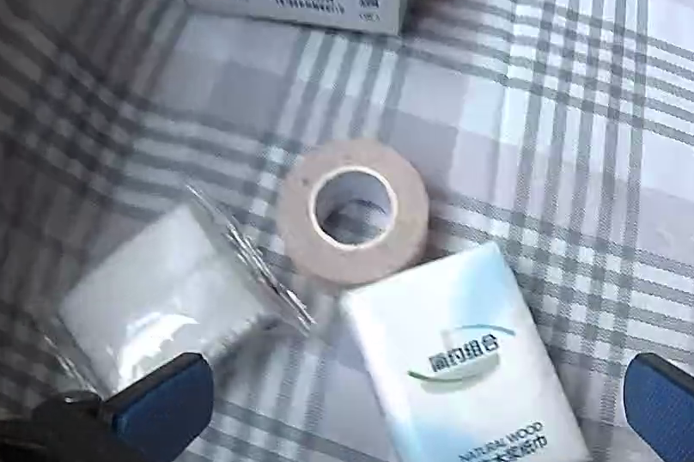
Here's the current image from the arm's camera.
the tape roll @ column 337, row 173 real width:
2 in
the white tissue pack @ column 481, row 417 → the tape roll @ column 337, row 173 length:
3 in
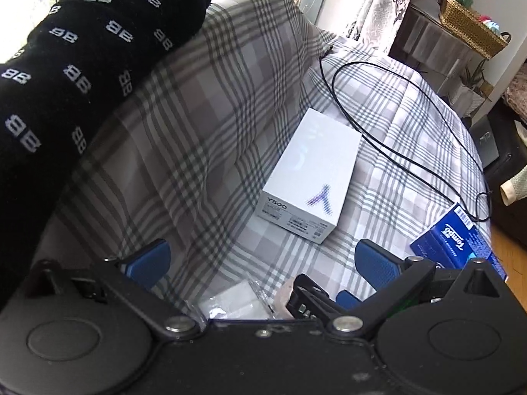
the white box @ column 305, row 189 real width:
4 in
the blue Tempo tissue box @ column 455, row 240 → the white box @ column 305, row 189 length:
9 in
